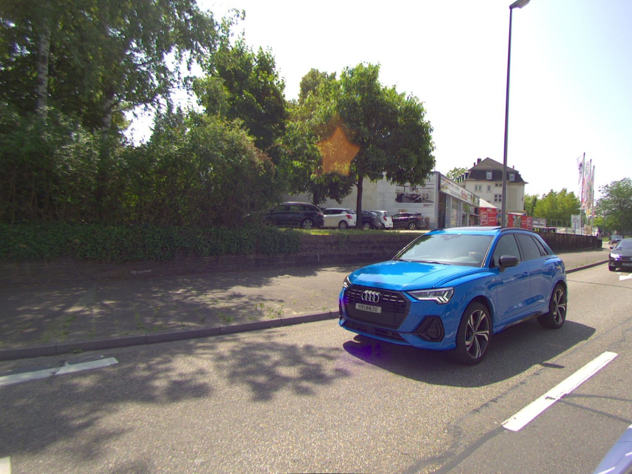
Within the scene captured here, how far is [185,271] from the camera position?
11.2 m

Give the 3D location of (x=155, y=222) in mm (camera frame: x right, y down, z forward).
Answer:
(-4602, -393, 11432)

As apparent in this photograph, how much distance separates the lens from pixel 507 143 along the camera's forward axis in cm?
1508

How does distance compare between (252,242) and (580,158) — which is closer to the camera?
(252,242)

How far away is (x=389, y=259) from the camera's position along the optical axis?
18.5 ft

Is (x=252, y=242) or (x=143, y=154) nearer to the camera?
(x=143, y=154)

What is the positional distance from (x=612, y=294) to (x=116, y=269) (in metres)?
12.5

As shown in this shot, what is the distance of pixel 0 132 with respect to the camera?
8.83 metres

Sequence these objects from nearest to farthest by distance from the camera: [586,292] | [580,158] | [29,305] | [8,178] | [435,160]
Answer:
[29,305] < [8,178] < [586,292] < [435,160] < [580,158]

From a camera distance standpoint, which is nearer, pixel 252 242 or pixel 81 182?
pixel 81 182

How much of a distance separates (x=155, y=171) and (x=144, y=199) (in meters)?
1.07

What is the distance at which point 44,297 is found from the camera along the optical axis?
7.77 m

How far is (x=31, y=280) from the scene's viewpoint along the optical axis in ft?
29.9

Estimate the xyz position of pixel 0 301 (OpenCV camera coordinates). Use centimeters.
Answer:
(-581, 114, 741)

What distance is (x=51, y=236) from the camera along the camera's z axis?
927 centimetres

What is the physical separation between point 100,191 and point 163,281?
2.99m

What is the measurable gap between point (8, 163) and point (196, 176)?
4120 mm

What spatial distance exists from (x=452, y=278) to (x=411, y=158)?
1207cm

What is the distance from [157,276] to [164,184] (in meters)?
2.39

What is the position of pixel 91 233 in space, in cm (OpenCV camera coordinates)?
(-554, -8, 986)

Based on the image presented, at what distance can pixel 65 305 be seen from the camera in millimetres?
7124

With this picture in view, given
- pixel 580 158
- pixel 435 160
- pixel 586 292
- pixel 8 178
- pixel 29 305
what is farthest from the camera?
pixel 580 158

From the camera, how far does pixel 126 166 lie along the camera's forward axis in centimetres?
1026
